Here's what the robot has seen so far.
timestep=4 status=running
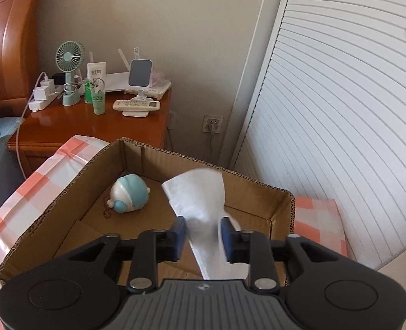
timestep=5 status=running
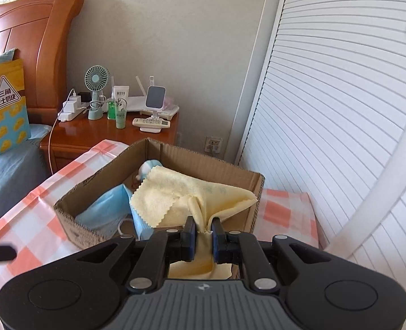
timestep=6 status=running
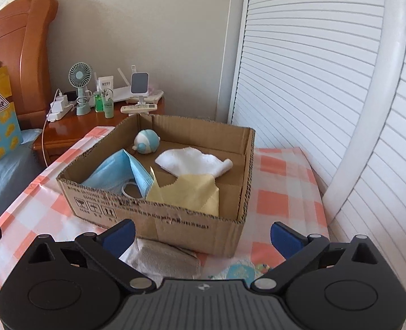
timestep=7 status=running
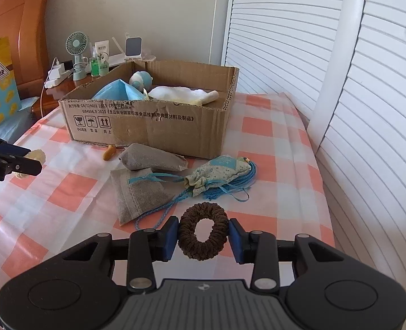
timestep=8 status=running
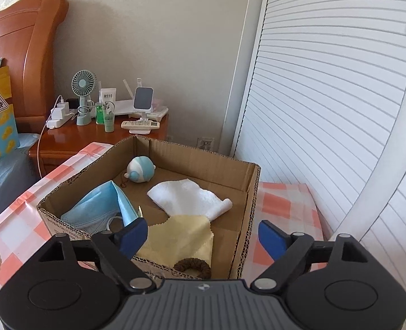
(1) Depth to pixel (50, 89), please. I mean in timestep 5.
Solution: 24.7 in.
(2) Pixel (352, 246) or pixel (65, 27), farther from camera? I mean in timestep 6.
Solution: Pixel (65, 27).
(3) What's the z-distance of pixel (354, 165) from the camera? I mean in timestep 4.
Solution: 12.2 in.
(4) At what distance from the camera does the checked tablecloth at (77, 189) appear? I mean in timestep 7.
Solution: 9.0 in.
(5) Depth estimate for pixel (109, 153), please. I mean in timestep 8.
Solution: 13.2 in.
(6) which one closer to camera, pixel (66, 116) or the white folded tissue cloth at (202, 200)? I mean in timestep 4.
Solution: The white folded tissue cloth at (202, 200).
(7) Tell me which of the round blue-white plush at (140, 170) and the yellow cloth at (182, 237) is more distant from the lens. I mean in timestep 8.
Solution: The round blue-white plush.
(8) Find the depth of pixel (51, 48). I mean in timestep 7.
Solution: 28.2 in.
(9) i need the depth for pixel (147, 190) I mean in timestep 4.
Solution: 10.0 in.
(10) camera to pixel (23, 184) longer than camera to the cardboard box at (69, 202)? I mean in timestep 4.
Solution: Yes.
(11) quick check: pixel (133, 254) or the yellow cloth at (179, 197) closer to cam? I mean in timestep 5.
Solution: Pixel (133, 254).
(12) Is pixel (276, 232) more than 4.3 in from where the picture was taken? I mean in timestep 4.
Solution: Yes.
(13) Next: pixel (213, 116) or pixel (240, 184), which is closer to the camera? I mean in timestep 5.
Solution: Pixel (240, 184).
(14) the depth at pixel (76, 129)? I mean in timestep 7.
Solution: 11.0 in.
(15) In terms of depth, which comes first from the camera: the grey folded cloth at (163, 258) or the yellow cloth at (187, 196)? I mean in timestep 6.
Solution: The grey folded cloth.
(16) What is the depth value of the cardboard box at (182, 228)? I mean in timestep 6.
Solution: 8.8 in.
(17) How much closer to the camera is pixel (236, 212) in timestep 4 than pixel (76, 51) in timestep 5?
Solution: 17.3 in.
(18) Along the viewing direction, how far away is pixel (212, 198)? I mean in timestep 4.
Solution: 6.1 in.
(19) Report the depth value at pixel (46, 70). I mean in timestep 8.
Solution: 23.0 in.
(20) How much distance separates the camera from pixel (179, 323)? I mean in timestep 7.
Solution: 1.7 in.
